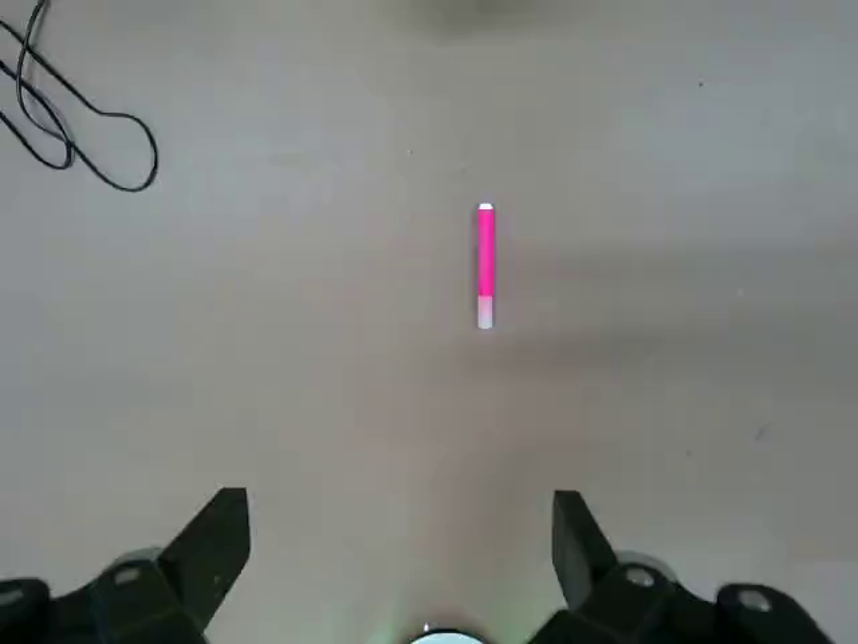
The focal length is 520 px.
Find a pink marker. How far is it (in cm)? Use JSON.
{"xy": [487, 211], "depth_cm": 54.0}
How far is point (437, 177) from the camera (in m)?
0.541
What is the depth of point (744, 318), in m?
0.575
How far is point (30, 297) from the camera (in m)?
0.570
